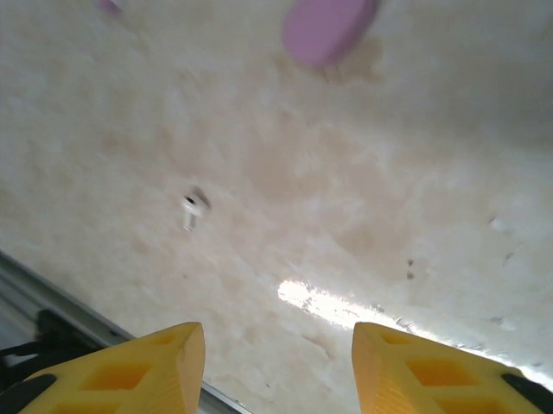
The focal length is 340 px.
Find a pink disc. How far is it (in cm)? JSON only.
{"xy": [321, 29], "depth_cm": 19.7}
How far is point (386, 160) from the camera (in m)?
0.21
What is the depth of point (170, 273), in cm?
31.6
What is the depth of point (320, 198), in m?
0.23
